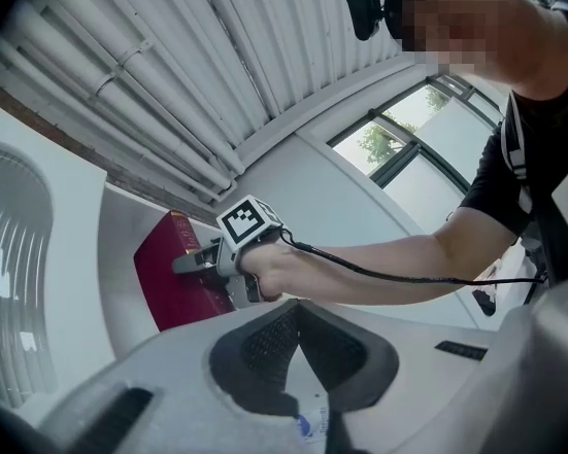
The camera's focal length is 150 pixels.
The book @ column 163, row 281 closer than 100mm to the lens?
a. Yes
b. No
b.
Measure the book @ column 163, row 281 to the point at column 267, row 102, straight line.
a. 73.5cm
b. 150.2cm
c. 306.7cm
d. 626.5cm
b.
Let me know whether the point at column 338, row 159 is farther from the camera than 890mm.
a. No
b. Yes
b.
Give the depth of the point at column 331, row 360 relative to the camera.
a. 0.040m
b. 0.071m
b.
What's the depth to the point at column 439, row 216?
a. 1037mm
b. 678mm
a.
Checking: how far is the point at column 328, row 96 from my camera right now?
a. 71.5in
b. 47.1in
b.
